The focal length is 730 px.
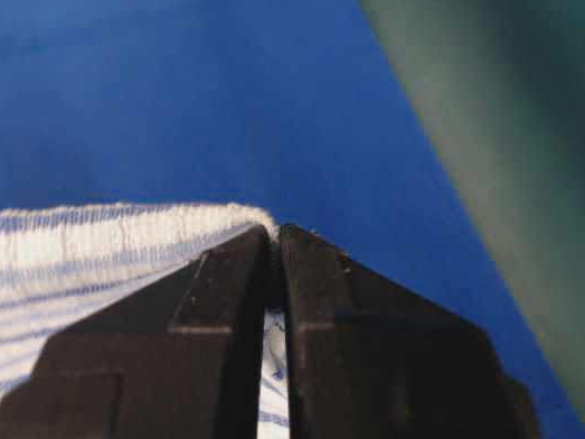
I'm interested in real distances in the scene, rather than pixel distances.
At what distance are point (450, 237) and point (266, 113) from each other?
0.113 metres

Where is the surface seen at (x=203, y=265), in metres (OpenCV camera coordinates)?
(-0.014, 0.007, 0.117)

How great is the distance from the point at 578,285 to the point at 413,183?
9.2 centimetres

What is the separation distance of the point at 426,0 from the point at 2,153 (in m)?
0.239

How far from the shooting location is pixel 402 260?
1.147ft

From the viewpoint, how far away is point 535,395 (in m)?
0.328

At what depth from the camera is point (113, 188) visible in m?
0.348

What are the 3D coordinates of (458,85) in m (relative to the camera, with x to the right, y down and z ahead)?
(0.086, -0.070, 0.380)

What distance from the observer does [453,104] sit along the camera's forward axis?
379 mm

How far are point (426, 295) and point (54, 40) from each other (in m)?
0.234

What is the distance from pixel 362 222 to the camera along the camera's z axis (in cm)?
35.7

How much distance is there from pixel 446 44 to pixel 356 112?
6.0cm

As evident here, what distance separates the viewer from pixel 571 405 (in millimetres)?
327

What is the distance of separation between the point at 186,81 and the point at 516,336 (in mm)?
209

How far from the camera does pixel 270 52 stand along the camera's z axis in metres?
0.400

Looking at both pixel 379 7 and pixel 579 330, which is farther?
pixel 379 7

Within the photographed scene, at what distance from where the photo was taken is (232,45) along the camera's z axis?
39.8cm

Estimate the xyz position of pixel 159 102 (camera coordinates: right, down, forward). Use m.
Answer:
(-0.069, -0.060, 0.375)

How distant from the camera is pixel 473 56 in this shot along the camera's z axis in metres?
0.382
